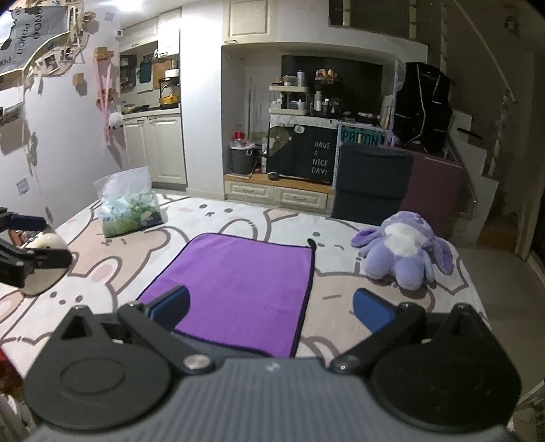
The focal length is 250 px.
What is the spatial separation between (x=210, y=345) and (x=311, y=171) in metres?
2.04

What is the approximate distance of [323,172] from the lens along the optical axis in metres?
2.17

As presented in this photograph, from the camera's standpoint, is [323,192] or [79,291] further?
[323,192]

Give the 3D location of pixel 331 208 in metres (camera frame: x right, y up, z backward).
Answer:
(0.528, 0.199, -2.216)

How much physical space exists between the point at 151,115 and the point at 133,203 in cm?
218.4

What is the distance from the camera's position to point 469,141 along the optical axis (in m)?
1.52

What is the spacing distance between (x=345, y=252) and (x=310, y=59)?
2.17 m

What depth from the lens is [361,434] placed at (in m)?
0.03

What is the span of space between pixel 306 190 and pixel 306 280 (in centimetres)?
179.0

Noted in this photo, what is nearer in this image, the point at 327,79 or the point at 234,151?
the point at 327,79

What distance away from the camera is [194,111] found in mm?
2090

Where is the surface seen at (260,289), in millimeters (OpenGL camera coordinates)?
(-23, -108, -460)

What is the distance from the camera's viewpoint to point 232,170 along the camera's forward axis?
7.956 feet

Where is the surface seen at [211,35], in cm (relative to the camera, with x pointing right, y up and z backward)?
(-52.0, 168.3, -165.1)

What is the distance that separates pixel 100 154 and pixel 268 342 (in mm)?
1224

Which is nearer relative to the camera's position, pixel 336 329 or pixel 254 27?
pixel 336 329

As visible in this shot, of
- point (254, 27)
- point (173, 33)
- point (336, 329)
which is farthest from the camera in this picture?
point (173, 33)

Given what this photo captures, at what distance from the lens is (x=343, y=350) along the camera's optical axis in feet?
1.16

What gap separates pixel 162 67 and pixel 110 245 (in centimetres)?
274.4

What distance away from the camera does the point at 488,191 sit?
5.464 feet

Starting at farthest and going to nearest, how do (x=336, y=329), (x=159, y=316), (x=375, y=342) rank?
(x=336, y=329)
(x=159, y=316)
(x=375, y=342)

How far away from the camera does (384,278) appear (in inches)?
19.44

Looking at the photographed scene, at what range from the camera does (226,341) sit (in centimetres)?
36.0
